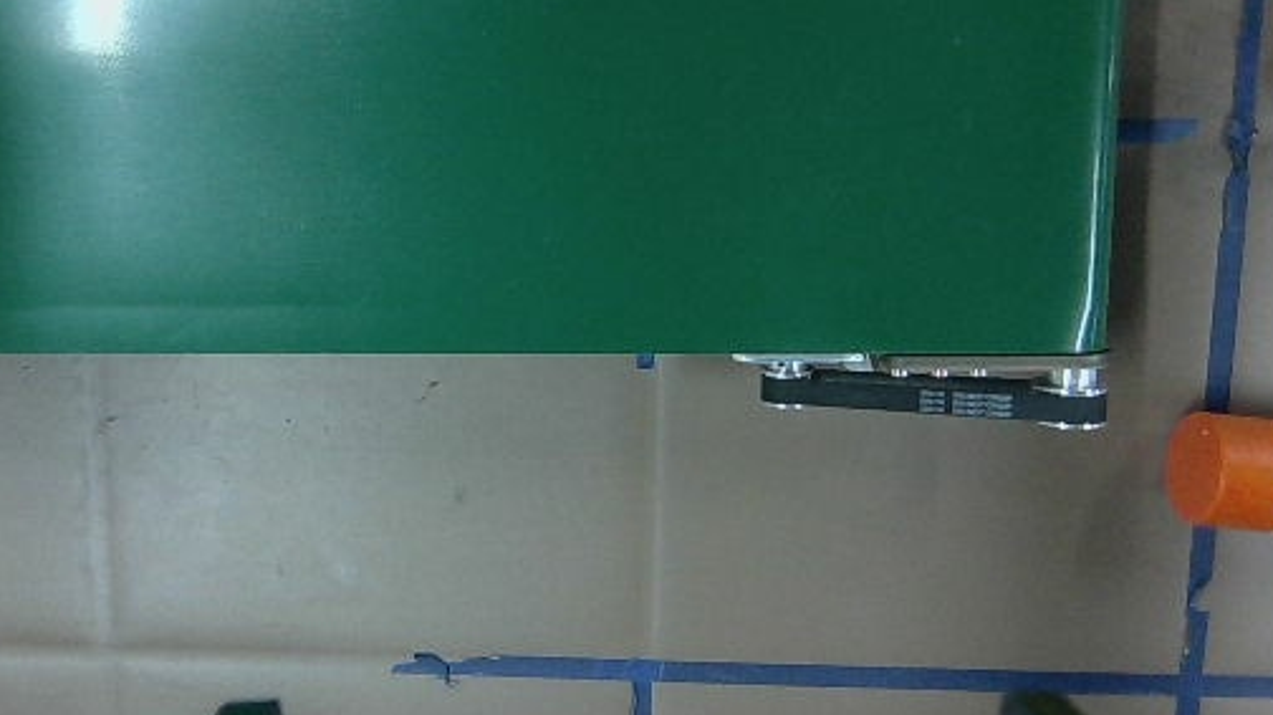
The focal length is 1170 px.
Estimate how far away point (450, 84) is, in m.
0.417
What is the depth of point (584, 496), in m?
0.513
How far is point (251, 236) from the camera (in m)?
0.429
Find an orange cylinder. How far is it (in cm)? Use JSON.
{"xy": [1241, 473], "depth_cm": 45.7}
